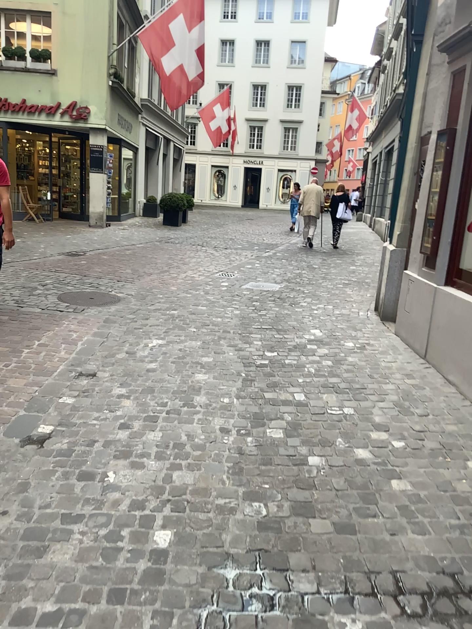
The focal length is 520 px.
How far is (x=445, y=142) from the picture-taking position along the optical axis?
4.27m

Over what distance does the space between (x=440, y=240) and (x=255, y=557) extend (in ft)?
10.4

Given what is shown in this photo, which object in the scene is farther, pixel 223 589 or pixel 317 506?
pixel 317 506

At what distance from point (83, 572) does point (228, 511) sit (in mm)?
666

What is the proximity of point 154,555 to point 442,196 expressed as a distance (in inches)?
140

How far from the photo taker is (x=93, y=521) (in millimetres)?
2160

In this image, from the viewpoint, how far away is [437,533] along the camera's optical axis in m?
2.19

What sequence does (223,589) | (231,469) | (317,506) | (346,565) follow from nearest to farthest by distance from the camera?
(223,589) < (346,565) < (317,506) < (231,469)

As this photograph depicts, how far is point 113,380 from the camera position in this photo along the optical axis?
370cm

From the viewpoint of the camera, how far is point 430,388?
12.5 ft

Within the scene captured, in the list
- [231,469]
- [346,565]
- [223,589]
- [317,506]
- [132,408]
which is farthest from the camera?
[132,408]

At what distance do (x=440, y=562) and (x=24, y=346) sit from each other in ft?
11.0

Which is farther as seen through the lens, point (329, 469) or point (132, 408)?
point (132, 408)

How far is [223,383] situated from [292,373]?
1.89 feet

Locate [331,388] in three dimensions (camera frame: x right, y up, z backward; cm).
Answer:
(69, -57, -372)

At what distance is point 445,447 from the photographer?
2.92 meters

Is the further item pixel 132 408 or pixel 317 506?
pixel 132 408

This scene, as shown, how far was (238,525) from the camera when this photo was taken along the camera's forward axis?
7.17ft

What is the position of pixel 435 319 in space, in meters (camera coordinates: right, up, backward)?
(1.63, -0.10, -4.26)

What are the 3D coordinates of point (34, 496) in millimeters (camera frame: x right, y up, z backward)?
(-887, -835, -2314)

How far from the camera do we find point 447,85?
4.30 metres

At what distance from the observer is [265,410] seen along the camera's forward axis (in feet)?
10.9

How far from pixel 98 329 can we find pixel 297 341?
1.83m
